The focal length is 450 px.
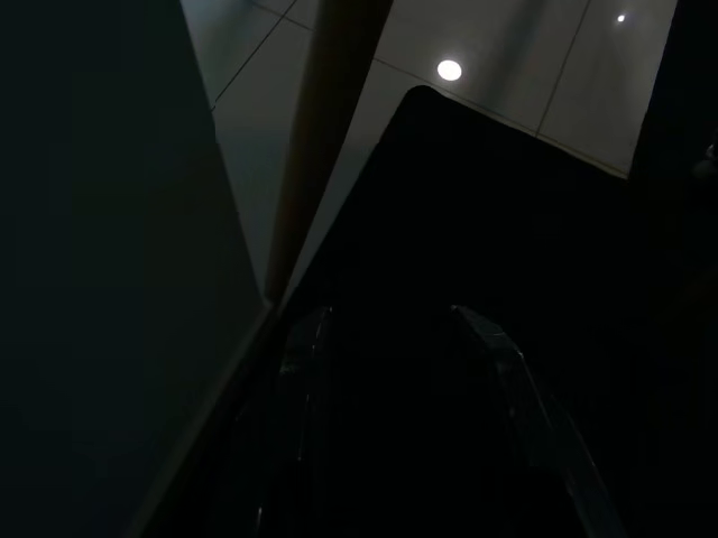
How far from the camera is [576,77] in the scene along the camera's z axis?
100.2 centimetres

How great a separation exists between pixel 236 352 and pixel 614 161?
84.1 cm

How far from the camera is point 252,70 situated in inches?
34.99

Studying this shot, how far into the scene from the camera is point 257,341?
66.4 cm

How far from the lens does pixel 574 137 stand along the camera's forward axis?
942 millimetres

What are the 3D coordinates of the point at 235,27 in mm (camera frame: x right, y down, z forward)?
(-263, -497, 919)

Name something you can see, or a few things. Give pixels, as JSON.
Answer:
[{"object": "black mat", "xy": [527, 214]}]

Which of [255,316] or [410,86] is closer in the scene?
[255,316]

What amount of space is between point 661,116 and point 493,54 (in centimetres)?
40.1

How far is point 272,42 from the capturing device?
0.919 m

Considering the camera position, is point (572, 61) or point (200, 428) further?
point (572, 61)

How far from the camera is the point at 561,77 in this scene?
3.271 ft

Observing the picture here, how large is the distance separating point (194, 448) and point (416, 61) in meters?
0.853

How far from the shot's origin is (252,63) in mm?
894

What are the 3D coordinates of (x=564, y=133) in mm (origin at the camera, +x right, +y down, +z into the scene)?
(429, -282, 942)

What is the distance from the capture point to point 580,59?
3.359 ft

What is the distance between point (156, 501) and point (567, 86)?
109.0cm

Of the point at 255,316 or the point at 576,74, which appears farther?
the point at 576,74
